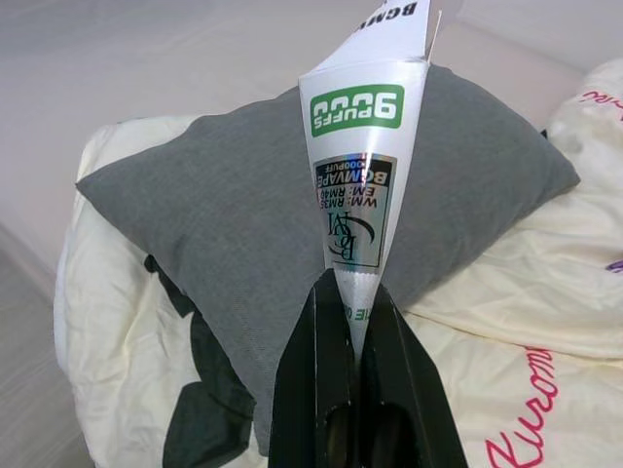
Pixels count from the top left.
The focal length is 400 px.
Prompt: What's the range from the camera to pixel (595, 398)? Report lengths in mm. No need to be exact. Just the number.
Response: 300

Prompt: i need the depth for the white snack wrapper at (363, 167)
Report lengths in mm. No need to be exact. Just the number.
Response: 75

Prompt: I need to know: is pixel (372, 299) nearer the camera than pixel (577, 423) is? Return a boolean.
Response: true

Prompt: Hey, which is nearer the camera, pixel (128, 25) or pixel (171, 195)?
Response: pixel (171, 195)

Prompt: Pixel (237, 394) is it farther from camera than pixel (404, 94)? Return a boolean.
Response: true

Prompt: What is the Euclidean distance between pixel (595, 398) and pixel (171, 195)? Report lengths in mm. No need to be exact. Just the number.
Response: 354

